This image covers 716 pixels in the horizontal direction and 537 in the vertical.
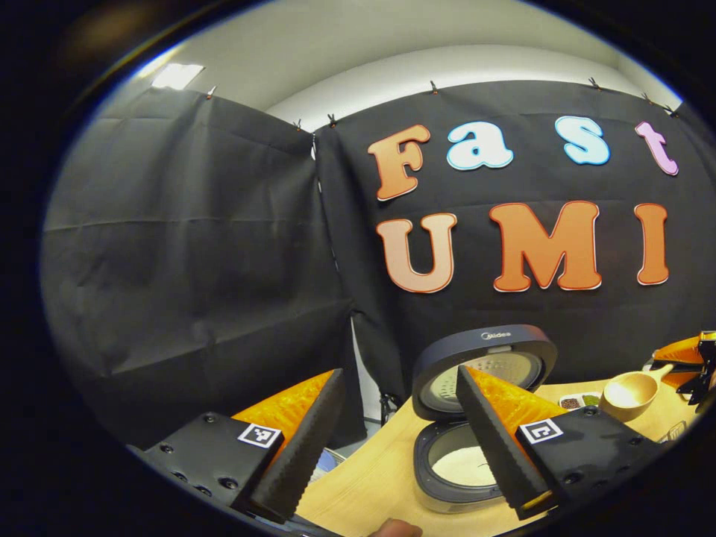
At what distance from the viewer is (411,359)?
103.6 cm

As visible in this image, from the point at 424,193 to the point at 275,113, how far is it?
1.532 metres

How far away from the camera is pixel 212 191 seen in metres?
0.622

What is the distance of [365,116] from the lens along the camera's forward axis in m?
0.964

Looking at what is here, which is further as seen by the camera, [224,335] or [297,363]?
[297,363]

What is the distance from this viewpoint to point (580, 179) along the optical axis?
0.434 meters

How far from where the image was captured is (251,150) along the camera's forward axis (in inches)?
30.43

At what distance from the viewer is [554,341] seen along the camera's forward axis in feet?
1.797

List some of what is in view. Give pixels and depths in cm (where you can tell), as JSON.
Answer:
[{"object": "desk", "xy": [363, 484]}, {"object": "open rice cooker", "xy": [457, 418], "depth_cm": 32.4}]

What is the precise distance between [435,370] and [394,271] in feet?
2.286

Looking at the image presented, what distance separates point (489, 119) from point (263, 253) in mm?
981

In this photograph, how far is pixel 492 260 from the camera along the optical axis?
675mm

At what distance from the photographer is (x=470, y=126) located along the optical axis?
664mm

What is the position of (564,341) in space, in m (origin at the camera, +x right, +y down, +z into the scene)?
(0.657, 0.275, 0.523)

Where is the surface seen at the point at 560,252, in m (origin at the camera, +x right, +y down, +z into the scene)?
(0.591, -0.057, 0.515)

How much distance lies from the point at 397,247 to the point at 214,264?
0.665 metres

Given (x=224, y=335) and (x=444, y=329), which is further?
(x=444, y=329)
